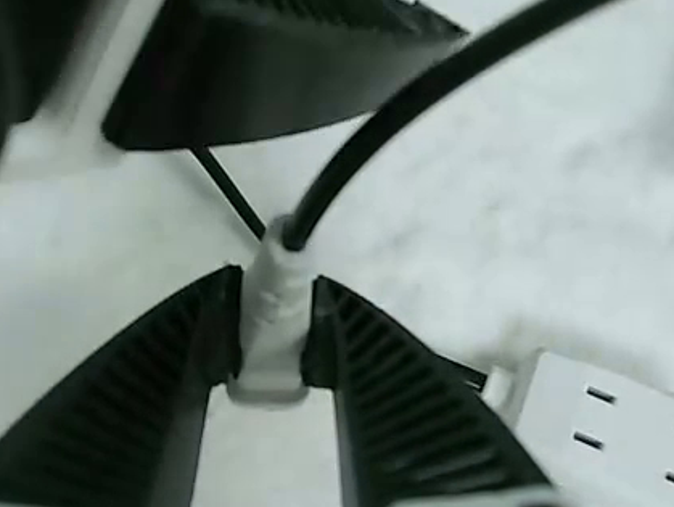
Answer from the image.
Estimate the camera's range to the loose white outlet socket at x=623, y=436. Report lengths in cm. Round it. 19
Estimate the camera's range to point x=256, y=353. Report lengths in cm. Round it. 13
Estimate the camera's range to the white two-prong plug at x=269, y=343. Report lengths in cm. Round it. 13
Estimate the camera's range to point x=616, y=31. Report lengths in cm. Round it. 25
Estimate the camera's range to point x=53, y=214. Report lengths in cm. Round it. 20
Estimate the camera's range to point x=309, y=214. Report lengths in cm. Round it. 11
